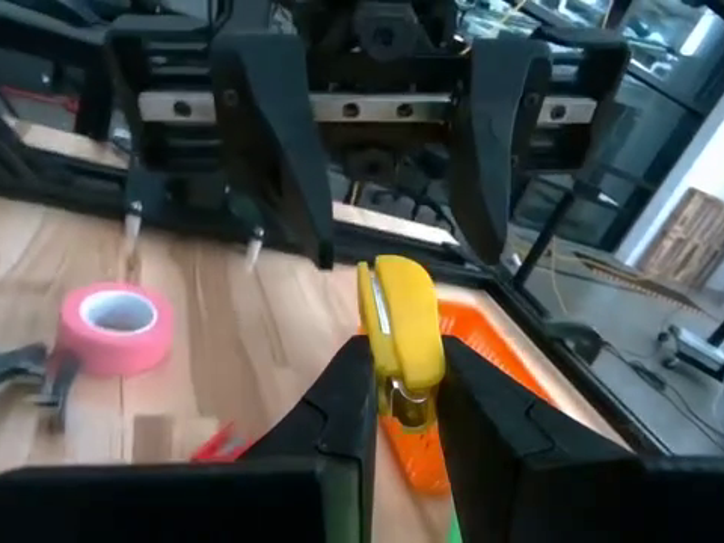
Is it the yellow stapler or the point at x=561, y=337 that's closer to the camera? If it isn't there, say "missing". yellow stapler
